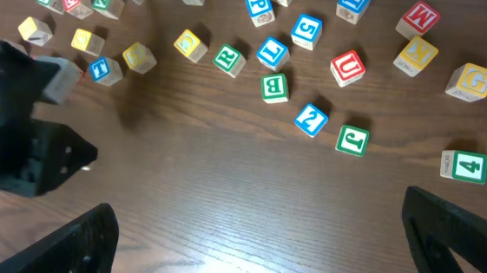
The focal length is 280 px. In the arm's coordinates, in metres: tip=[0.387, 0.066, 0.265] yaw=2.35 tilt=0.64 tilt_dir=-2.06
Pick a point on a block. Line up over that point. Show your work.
Block: at (473, 78)
Where the gripper would land: (298, 180)
Gap right in the picture ≈ 0.190 m
Gap up in the picture ≈ 0.110 m
Picture right, in the arm's axes = (cos(yaw), sin(yaw)) = (cos(2.35), sin(2.35)) = (-0.703, 0.711)
Picture up, in the arm's axes = (-sin(yaw), cos(yaw)) = (-0.711, -0.703)
Move = gap right * picture right + gap up * picture up = 0.190 * (-0.703, 0.711) + 0.110 * (-0.711, -0.703) = (-0.212, 0.058) m
New position = tip + move = (0.387, 0.066) + (-0.212, 0.058) = (0.175, 0.124) m
Length of the move = sqrt((-0.212)^2 + 0.058^2) = 0.220 m
Lined up before the move (within 0.02 m)? 0.220 >= 0.02, so no
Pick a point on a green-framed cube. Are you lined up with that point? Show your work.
Green-framed cube: at (352, 144)
Where the gripper would land: (298, 180)
Gap right in the picture ≈ 0.063 m
Gap up in the picture ≈ 0.044 m
Picture right, in the arm's axes = (cos(yaw), sin(yaw)) = (cos(2.35), sin(2.35)) = (-0.703, 0.711)
Picture up, in the arm's axes = (-sin(yaw), cos(yaw)) = (-0.711, -0.703)
Move = gap right * picture right + gap up * picture up = 0.063 * (-0.703, 0.711) + 0.044 * (-0.711, -0.703) = (-0.076, 0.014) m
New position = tip + move = (0.387, 0.066) + (-0.076, 0.014) = (0.311, 0.080) m
Length of the move = sqrt((-0.076)^2 + 0.014^2) = 0.077 m
Lined up (within 0.02 m)? 0.077 >= 0.02, so no
